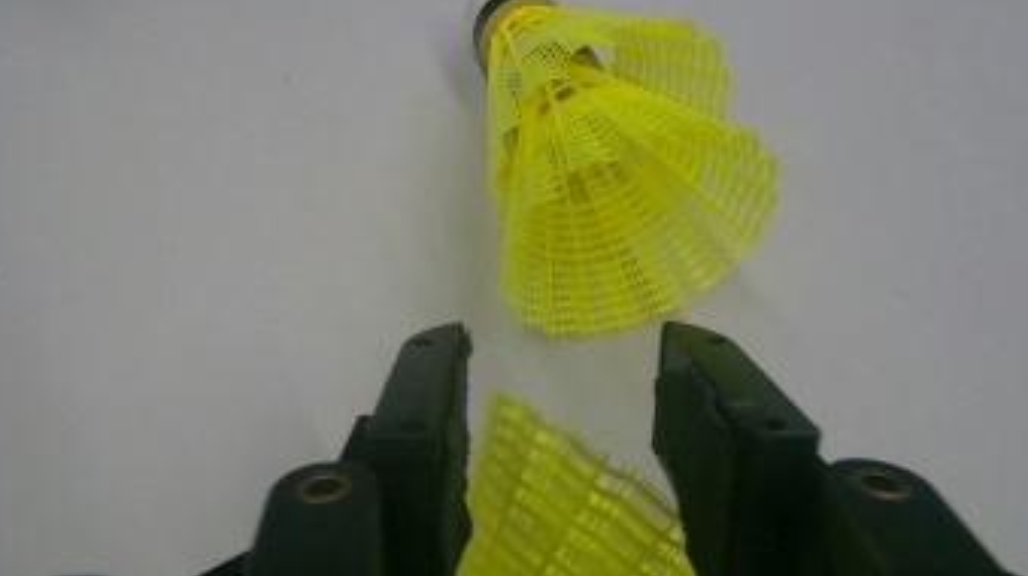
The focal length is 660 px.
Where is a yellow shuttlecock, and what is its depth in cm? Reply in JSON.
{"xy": [632, 180], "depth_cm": 17.4}
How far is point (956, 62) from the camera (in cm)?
23.8
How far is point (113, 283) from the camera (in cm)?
15.9
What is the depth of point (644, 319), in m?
0.175
